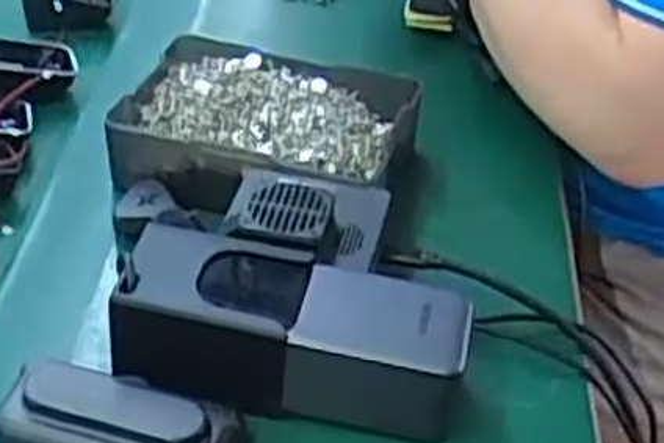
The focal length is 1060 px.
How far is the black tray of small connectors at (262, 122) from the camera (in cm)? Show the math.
Opposite edges: (114, 106), (401, 162)
Real span ≈ 17.1 cm
Span in pixels = √((401 - 114)² + (162 - 106)²) = 292 px
Depth = focal length · real span / span in pixels = 1060 · 17.1 / 292 = 62.1 cm
